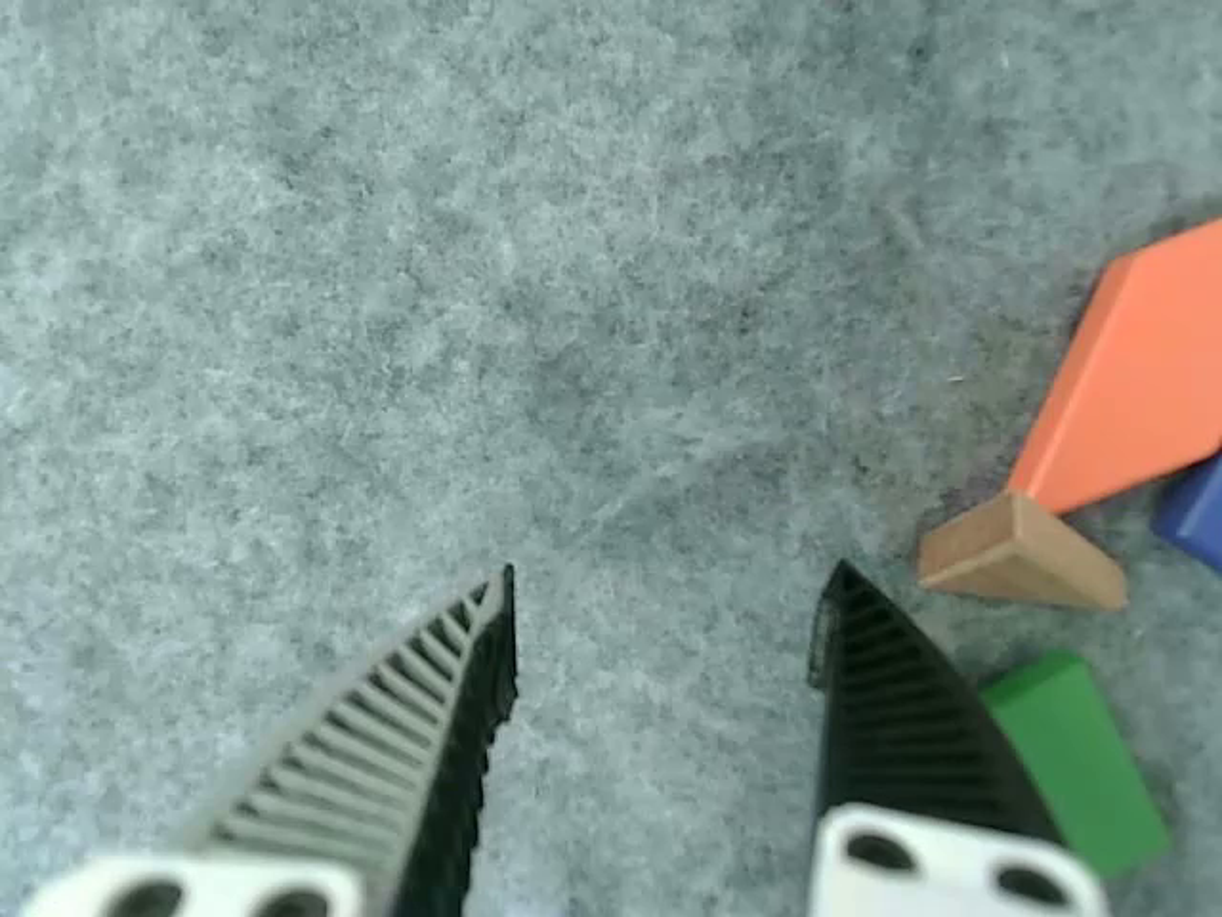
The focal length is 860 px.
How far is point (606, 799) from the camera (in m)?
0.15
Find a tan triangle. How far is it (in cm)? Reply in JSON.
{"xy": [1020, 556], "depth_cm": 12.1}
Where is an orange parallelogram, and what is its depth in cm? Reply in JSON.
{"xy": [1146, 371], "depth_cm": 13.0}
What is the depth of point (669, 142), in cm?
14.0
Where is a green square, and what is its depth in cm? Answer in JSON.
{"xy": [1077, 757], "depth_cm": 13.3}
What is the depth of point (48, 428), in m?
0.14
